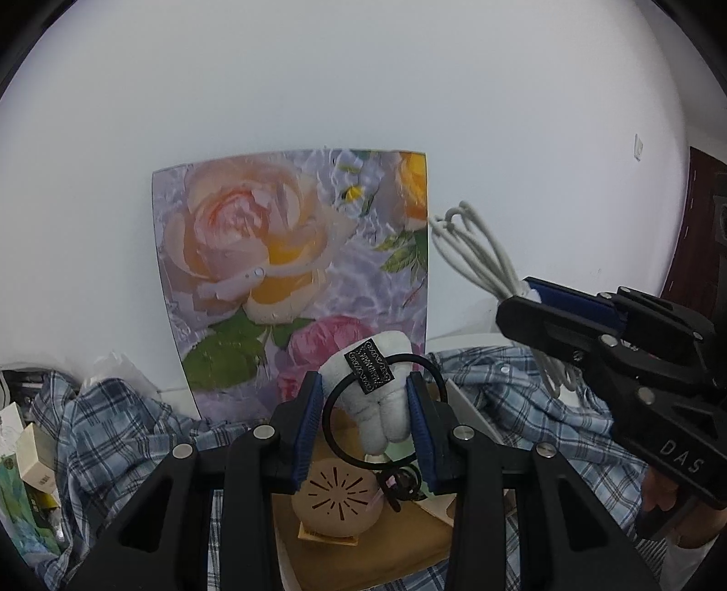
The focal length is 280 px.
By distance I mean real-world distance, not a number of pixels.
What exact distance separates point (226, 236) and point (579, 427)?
18.83 inches

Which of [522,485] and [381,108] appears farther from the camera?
[381,108]

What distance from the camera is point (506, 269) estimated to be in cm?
10.9

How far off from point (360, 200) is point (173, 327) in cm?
24.0

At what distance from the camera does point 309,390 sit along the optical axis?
0.10 meters

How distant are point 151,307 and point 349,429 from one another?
10.98 inches

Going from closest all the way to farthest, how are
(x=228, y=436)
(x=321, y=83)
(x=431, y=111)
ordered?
(x=321, y=83), (x=228, y=436), (x=431, y=111)

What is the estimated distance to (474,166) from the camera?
34.8 cm

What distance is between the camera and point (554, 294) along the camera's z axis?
0.11 meters

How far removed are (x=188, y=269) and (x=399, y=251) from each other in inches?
8.86

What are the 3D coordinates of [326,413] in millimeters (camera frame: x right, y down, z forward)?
(-16, 51, 113)

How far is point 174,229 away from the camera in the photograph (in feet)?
0.74

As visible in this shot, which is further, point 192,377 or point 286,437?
point 192,377

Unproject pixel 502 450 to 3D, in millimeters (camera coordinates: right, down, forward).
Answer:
(43, 47, 69)

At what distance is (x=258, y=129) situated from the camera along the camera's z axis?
23.6 centimetres

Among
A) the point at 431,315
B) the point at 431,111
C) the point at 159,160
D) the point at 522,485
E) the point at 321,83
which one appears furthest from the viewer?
the point at 431,315

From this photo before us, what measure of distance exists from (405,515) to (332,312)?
0.744 feet

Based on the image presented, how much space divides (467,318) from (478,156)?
28.0cm

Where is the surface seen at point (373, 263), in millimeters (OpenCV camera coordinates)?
(11, -34, 300)

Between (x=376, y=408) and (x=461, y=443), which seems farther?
(x=376, y=408)

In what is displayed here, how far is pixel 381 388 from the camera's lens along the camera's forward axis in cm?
10.9

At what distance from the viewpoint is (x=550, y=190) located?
42.7 cm

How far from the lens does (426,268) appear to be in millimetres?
322
